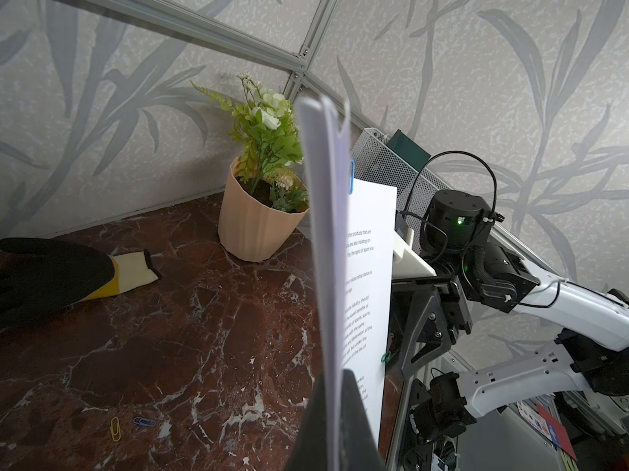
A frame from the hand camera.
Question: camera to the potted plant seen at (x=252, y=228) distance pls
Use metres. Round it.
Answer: 0.59 metres

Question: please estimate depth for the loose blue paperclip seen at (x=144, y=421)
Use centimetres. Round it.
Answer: 39 centimetres

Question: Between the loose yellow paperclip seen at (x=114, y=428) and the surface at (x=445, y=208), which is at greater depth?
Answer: The loose yellow paperclip seen at (x=114, y=428)

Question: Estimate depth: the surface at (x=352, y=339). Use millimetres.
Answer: 143 millimetres

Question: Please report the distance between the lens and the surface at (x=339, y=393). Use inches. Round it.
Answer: 3 inches

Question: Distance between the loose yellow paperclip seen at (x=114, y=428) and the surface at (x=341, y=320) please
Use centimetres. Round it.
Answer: 44 centimetres

